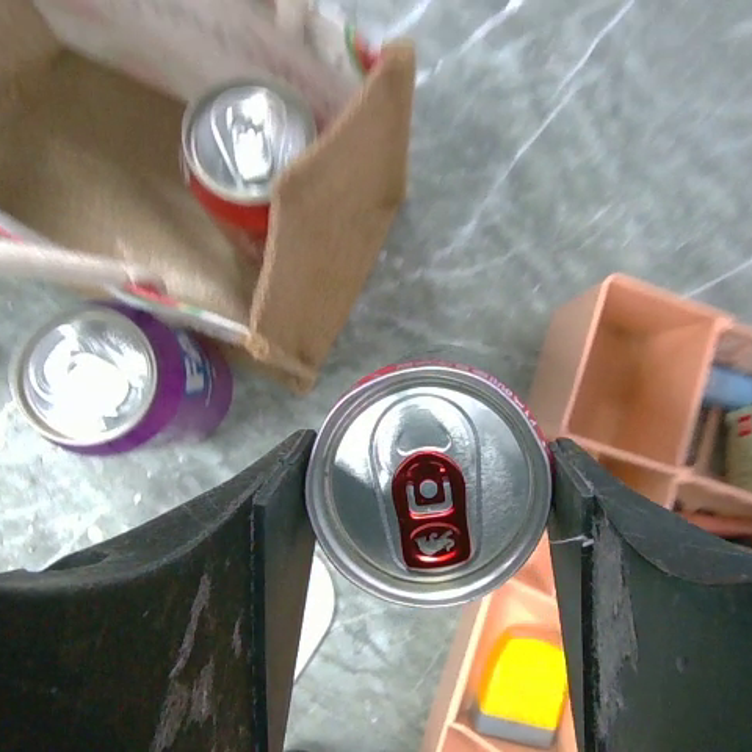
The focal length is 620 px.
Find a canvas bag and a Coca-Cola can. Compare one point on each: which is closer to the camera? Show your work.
Canvas bag: pixel (65, 141), depth ~ 34.7 cm
Coca-Cola can: pixel (246, 129), depth ~ 25.2 cm
Depths: 25.2 < 34.7
Answer: Coca-Cola can
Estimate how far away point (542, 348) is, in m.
0.386
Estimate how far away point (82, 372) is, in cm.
23.9
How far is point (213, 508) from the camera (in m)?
0.093
